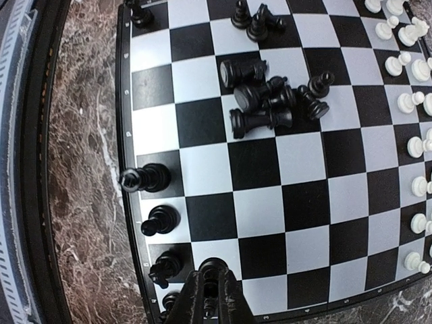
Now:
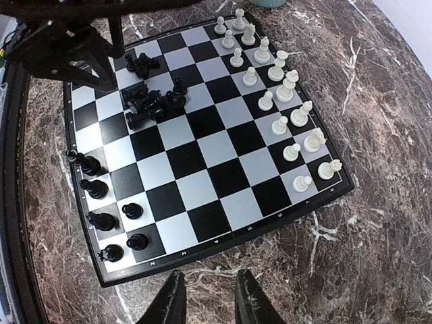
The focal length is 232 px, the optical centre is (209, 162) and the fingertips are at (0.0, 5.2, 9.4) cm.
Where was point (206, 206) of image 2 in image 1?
[312, 272]
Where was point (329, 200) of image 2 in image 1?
[423, 277]
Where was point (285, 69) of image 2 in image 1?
out of view
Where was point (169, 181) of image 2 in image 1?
[276, 233]
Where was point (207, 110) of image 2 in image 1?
[350, 134]
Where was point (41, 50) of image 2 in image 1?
out of view
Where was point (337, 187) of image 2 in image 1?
out of view
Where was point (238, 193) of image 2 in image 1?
[352, 262]
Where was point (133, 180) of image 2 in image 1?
[222, 218]
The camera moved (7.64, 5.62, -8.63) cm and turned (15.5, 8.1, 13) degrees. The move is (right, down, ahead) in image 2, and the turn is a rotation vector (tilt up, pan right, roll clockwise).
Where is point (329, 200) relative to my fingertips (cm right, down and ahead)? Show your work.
In image 1: (423, 277)
Lens distortion: too large to triangulate
Depth ≈ 21.4 cm
Right of the camera ≈ 12.2 cm
Down from the camera ≈ 3.9 cm
Offset = (right, down, depth) − fingertips = (12.2, 3.9, 21.4) − (0.0, 5.2, 9.4) = (12.2, -1.3, 12.0) cm
Between the fingers? no
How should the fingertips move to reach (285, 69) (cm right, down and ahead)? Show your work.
In image 1: out of view, so can't triangulate
Depth ≈ 25.9 cm
Right of the camera ≈ 9.3 cm
Down from the camera ≈ -11.5 cm
Offset = (right, down, depth) − fingertips = (9.3, -11.5, 25.9) − (0.0, 5.2, 9.4) = (9.3, -16.7, 16.5) cm
Between the fingers? no
